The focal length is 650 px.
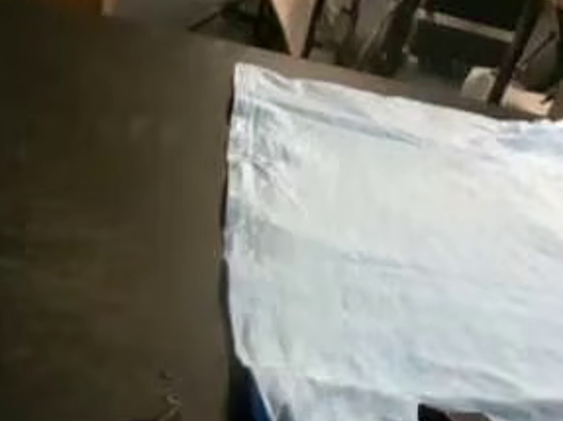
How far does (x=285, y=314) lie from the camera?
30.2 cm

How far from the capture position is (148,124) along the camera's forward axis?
441 mm

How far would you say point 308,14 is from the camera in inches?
132.28

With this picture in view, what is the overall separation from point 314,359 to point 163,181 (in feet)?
0.517

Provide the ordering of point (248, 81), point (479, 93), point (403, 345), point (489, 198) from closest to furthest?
point (403, 345) < point (489, 198) < point (248, 81) < point (479, 93)

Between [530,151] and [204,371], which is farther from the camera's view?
[530,151]

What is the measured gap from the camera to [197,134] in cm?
45.0

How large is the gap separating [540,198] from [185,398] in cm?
36.8

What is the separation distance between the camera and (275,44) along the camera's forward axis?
3414mm

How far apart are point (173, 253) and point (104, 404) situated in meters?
0.104

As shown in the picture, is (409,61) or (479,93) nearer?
(479,93)

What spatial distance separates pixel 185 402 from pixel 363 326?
10.2 centimetres

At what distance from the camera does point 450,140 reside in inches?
22.24

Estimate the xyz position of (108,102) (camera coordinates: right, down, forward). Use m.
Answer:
(-0.120, -0.074, 0.456)

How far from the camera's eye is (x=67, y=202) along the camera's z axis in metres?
0.337

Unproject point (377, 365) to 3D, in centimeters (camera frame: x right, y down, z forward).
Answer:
(4.3, 6.9, 28.3)

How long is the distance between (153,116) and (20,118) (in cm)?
9.1

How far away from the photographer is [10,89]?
0.433m

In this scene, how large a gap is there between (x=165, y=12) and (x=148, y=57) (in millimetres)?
3146

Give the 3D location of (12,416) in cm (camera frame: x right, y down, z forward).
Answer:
(-9.3, 7.1, 21.6)

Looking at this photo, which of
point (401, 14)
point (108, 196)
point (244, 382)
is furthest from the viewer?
point (401, 14)

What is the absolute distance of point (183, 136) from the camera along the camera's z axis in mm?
441

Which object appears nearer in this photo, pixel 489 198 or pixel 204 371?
pixel 204 371
